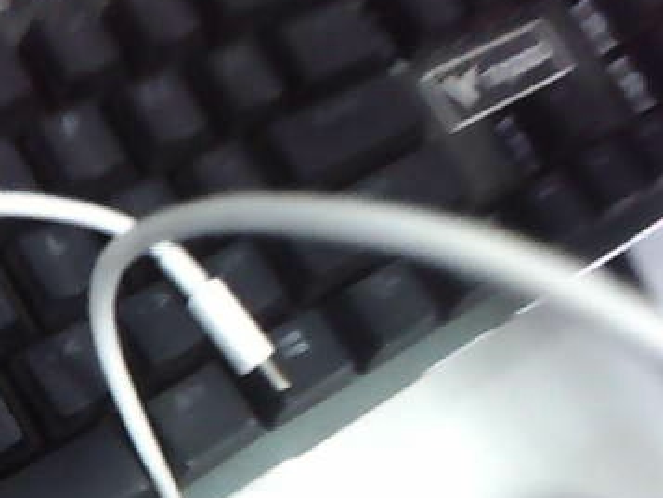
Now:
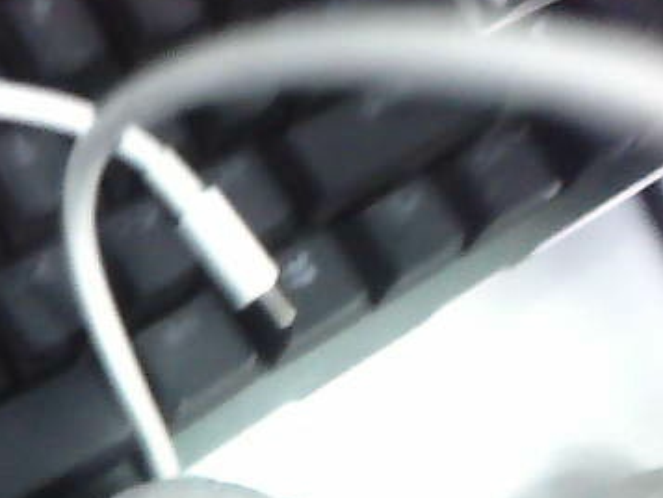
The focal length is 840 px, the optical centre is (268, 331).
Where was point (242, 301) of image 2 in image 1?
[243, 370]
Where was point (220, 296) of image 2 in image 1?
[225, 364]
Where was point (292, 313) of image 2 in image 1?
[286, 381]
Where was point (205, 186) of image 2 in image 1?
[209, 276]
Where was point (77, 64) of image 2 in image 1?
[99, 173]
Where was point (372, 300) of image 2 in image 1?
[358, 367]
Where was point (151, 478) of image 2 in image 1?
out of view
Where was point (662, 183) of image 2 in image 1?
[626, 256]
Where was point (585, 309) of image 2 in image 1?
[559, 372]
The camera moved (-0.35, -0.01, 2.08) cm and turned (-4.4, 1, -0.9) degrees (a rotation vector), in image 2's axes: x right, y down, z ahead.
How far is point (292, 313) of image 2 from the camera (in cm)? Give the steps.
In image 1: (286, 381)
Lens distortion: small
Without the rotation = (286, 381) rotated by (4.4, -1, 0.9) degrees = (271, 317)
Shift in x = 271 − 292 = -21 px
Pixels from centre = 271 − 268 = 3 px
Depth = (focal length × move right − pixels from centre × move ahead) / shift = (840 × (-0.35) − 3 × 2.08) / (-21) = (-294 − 6.24) / (-21) = -300.24 / (-21) = 14.3 cm
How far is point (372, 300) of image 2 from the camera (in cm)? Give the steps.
In image 1: (358, 367)
Lens distortion: small
Without the rotation = (358, 367) rotated by (4.4, -1, 0.9) degrees = (343, 304)
Shift in x = 343 − 372 = -29 px
Pixels from centre = 343 − 268 = 75 px
Depth = (focal length × move right − pixels from centre × move ahead) / shift = (840 × (-0.35) − 75 × 2.08) / (-29) = (-294 − 156) / (-29) = -450 / (-29) = 15.5 cm
